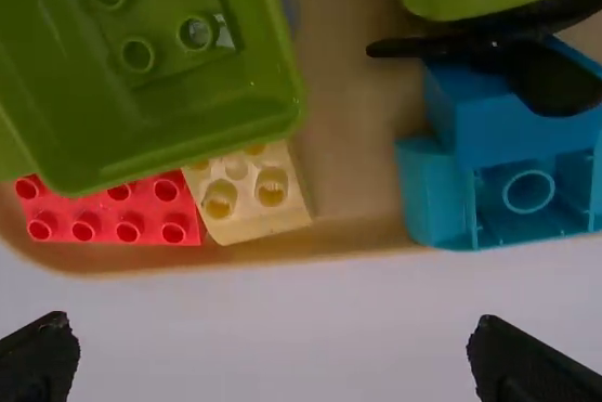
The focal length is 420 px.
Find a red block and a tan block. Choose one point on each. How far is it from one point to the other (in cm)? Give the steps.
Red block: at (109, 217), depth ≈ 14.6 cm
Tan block: at (250, 192), depth ≈ 12.8 cm
Offset in the image plane ≈ 5.0 cm
Depth offset = 14.6 - 12.8 = 1.8 cm
Straight-line distance = √(offset in the image plane² + depth offset²) = √(5.0² + 1.8²) = 5.3 cm
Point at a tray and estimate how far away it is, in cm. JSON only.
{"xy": [345, 237], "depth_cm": 14.8}
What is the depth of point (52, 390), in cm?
8.5
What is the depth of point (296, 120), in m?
0.096
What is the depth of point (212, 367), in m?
0.191
